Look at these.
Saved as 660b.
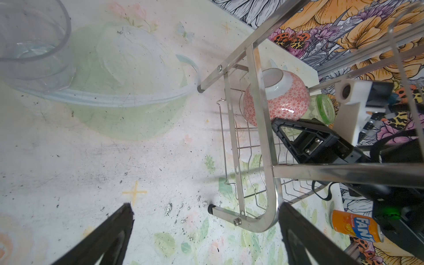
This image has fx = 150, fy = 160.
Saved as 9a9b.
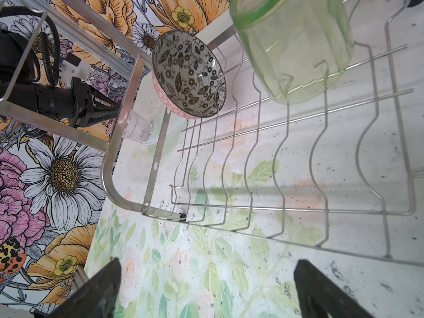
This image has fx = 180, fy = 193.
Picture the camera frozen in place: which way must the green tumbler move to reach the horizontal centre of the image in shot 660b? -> left
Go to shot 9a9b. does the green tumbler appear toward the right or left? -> right
